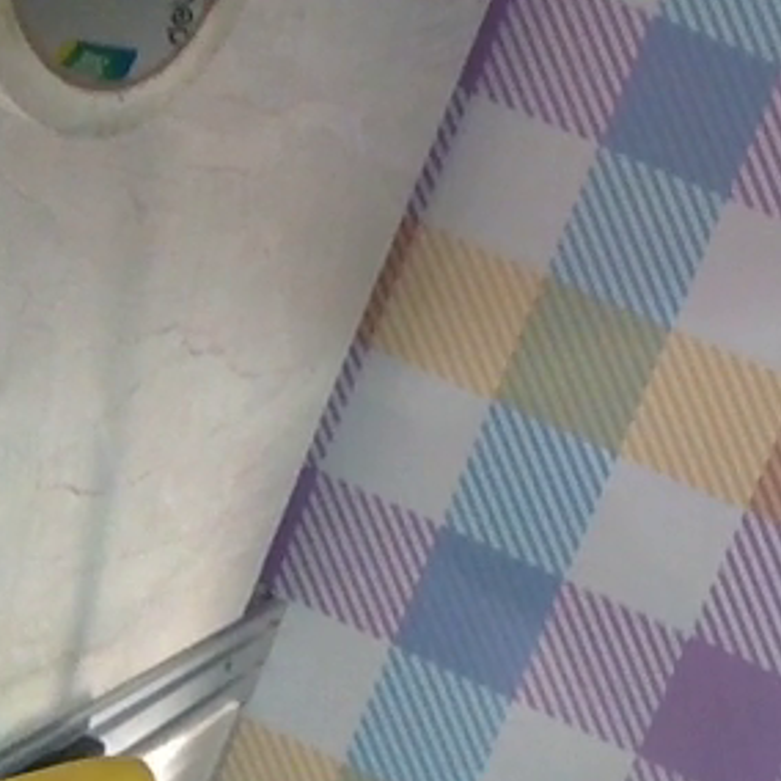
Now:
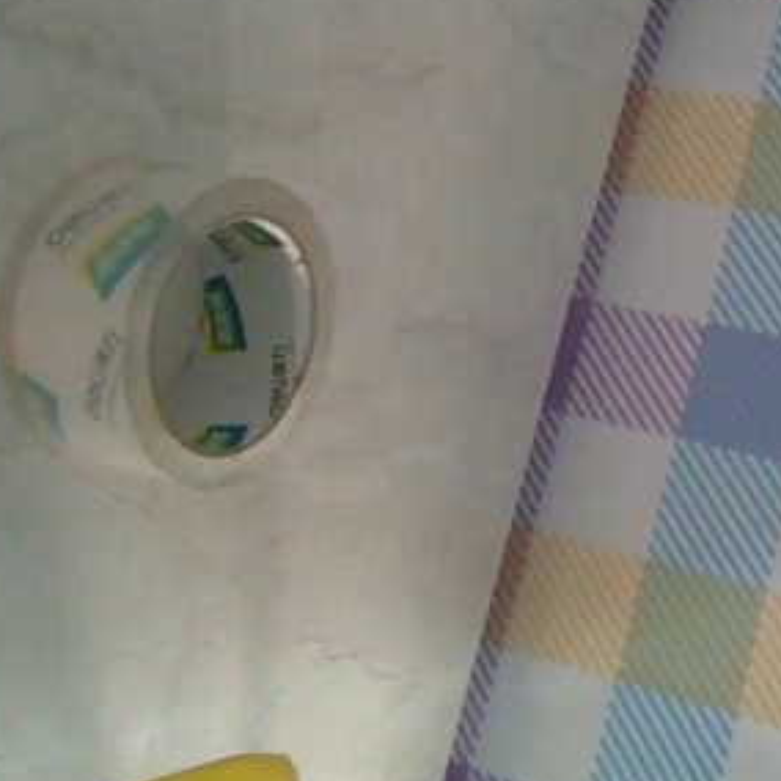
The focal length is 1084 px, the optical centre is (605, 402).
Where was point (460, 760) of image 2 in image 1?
[311, 464]
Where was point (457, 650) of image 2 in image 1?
[327, 351]
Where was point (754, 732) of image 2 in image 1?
[633, 474]
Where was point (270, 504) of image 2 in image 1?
[139, 158]
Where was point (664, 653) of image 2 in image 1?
[549, 379]
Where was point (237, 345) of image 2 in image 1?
out of view
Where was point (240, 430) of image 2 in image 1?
[126, 56]
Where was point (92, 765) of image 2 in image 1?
out of view
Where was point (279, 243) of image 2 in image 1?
out of view
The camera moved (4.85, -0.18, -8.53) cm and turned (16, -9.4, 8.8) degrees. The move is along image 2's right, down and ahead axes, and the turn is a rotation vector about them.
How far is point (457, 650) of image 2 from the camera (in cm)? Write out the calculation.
In image 1: (327, 351)
Lens distortion: small
With the camera's turn undone = (327, 351) rotated by (-16, 9.4, -8.8) degrees = (524, 685)
Disparity in x = 524 - 457 = 67 px
Pixels from centre = 524 - 605 = -81 px
Depth = (focal length * move right - pixels from centre * move ahead) / disparity = (1084 * 4.85 - (-81) * (-8.53)) / 67 = (5257.4 - 690.93) / 67 = 4566.47 / 67 = 68.2 cm
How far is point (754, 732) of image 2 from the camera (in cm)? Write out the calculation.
In image 1: (633, 474)
Lens distortion: small
With the camera's turn undone = (633, 474) rotated by (-16, 9.4, -8.8) degrees = (857, 776)
Disparity in x = 857 - 754 = 103 px
Pixels from centre = 857 - 605 = 252 px
Depth = (focal length * move right - pixels from centre * move ahead) / disparity = (1084 * 4.85 - 252 * (-8.53)) / 103 = (5257.4 - (-2149.56)) / 103 = 7406.96 / 103 = 71.9 cm
